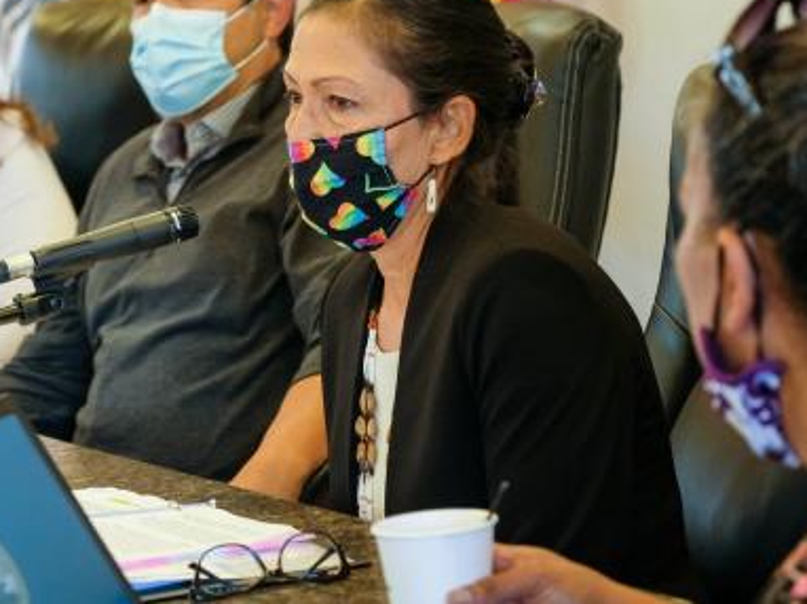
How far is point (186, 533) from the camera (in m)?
2.389
